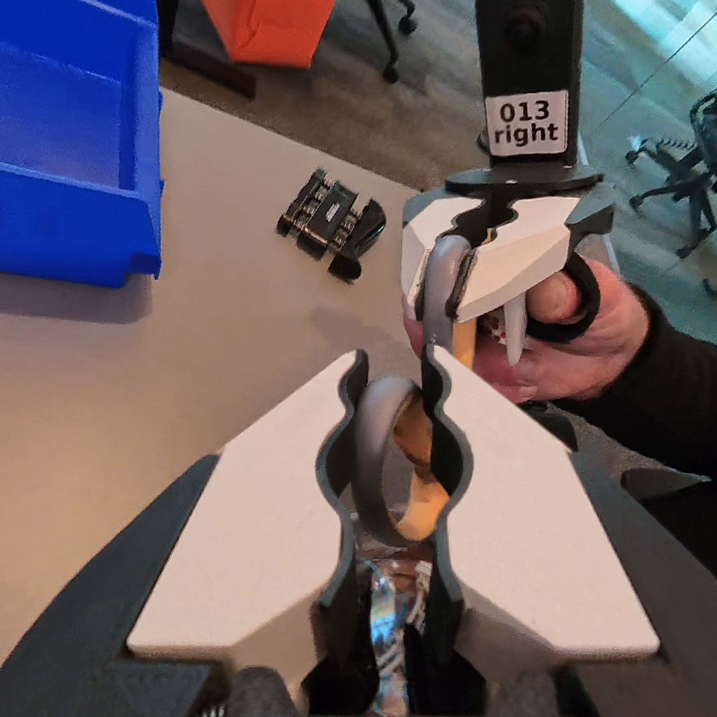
(1) Point <264, 400> is less than 820 mm from camera, true? True or false?
Solution: True
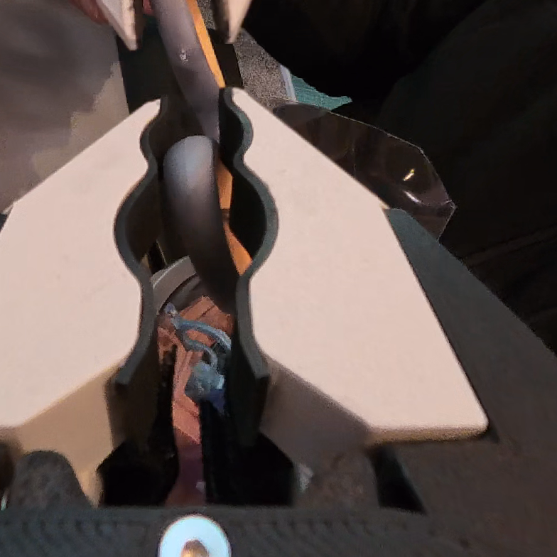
(2) Point <226, 303> is less than 60 mm from camera, true? True or false?
Solution: False
